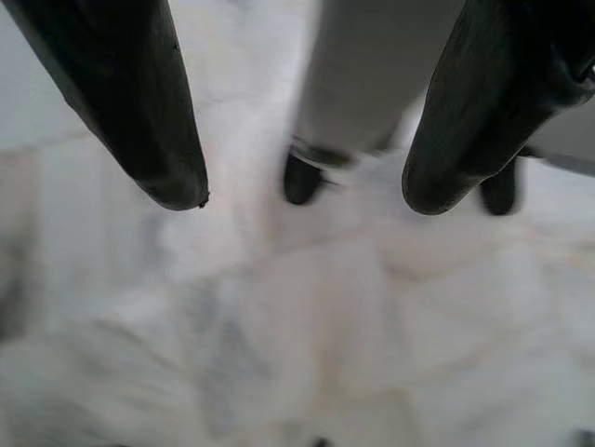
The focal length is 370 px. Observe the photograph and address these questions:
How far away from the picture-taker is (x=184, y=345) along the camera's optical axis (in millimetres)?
593

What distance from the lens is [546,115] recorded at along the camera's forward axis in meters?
0.075

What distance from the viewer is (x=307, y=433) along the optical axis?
23.09 inches

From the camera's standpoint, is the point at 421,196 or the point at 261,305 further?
the point at 261,305

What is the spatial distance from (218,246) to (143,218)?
13.1cm

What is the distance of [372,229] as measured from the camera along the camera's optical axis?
60.5cm

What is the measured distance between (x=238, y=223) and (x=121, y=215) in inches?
7.61

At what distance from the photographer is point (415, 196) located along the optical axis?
10.0cm

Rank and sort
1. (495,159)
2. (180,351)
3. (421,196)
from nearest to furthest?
(495,159)
(421,196)
(180,351)

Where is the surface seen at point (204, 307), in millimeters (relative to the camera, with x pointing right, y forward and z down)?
(-152, 596, 124)

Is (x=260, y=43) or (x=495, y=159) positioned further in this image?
(x=260, y=43)

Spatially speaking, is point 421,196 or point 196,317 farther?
point 196,317

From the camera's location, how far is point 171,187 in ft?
0.288

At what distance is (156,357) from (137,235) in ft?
0.655

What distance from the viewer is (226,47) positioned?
0.608 metres

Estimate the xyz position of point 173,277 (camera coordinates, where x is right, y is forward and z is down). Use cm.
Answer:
(-20.4, 59.8, 7.6)

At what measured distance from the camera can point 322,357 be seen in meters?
0.594

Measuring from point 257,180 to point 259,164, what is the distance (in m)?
0.026

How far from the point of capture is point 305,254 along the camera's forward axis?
0.603 meters

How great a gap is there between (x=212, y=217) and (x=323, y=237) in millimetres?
184

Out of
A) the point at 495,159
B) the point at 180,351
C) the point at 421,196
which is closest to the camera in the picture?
the point at 495,159

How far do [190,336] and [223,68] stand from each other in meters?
0.442

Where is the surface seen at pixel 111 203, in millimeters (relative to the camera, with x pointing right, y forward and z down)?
(-309, 604, -45)
